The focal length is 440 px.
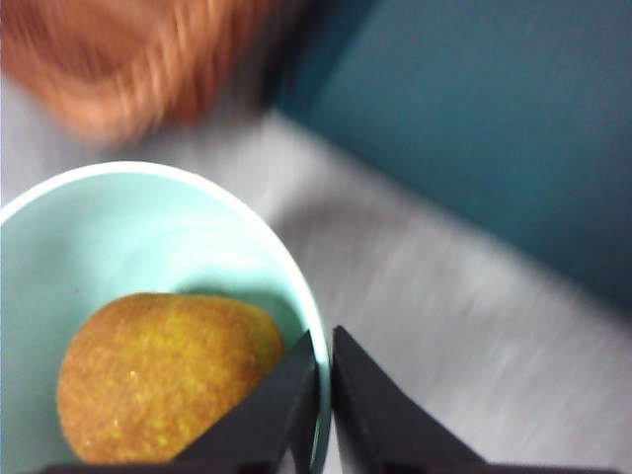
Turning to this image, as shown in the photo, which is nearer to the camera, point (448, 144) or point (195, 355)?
point (195, 355)

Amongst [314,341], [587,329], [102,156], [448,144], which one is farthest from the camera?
[102,156]

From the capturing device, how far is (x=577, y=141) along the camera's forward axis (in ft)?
0.64

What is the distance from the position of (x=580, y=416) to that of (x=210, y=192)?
0.550 feet

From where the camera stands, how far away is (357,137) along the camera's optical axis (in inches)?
8.72

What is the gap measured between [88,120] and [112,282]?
0.08 meters

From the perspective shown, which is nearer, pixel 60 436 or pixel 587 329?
pixel 60 436

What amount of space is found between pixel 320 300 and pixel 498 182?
98 millimetres

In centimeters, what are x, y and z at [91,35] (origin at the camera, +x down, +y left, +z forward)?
(-12.3, 14.2, 27.4)

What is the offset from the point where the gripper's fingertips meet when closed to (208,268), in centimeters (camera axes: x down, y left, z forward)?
(-1.8, 4.2, 3.7)

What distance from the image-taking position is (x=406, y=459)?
0.07m

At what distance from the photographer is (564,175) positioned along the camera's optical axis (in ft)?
0.64

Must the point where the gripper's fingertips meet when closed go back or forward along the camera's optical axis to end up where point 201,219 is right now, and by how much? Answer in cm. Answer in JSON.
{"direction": "forward", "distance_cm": 2.1}

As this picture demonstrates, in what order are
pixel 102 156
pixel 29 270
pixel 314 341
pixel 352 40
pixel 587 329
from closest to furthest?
pixel 314 341 → pixel 29 270 → pixel 587 329 → pixel 352 40 → pixel 102 156

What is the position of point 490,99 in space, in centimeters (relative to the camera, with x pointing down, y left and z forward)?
(-6.4, -7.8, 20.9)

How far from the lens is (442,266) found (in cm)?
20.3

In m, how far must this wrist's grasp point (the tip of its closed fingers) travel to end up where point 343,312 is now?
0.09

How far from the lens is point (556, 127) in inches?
7.85

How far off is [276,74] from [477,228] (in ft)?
0.43

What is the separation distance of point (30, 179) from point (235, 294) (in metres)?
0.19

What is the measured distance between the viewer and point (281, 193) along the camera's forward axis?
0.23 meters

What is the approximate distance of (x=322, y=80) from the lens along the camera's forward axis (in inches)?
9.19

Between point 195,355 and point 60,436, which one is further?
point 60,436

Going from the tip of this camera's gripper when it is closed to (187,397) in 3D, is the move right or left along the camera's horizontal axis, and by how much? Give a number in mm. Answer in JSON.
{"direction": "left", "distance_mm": 37}

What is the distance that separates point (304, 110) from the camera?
232 mm

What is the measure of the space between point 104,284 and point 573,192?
0.19 m

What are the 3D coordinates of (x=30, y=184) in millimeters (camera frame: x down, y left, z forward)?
(-31, 178, 271)
